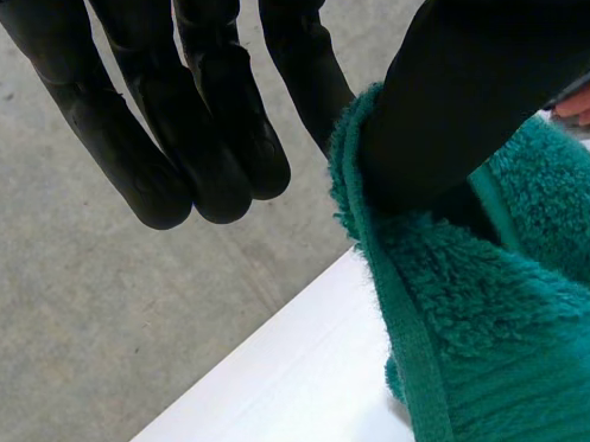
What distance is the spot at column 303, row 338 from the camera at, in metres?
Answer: 0.640 metres.
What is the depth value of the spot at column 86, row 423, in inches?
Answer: 25.3 inches.
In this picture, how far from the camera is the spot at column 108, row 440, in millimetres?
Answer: 656 millimetres.
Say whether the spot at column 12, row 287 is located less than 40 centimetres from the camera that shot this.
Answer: No.
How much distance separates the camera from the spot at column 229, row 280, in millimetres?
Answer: 741 millimetres.
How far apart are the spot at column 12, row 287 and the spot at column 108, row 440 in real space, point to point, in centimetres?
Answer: 26.0 centimetres.
